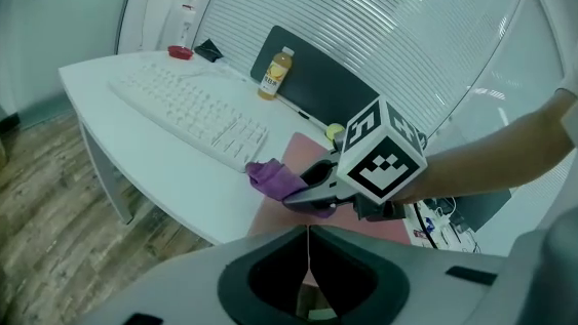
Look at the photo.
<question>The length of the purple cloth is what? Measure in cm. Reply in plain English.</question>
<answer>It's 7.6 cm long.</answer>
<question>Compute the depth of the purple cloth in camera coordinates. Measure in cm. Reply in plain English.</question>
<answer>I'd say 21.9 cm.</answer>
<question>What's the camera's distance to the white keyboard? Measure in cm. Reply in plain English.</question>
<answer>It's about 23.9 cm away.</answer>
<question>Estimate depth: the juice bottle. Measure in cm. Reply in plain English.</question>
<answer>Looks like 47.9 cm.</answer>
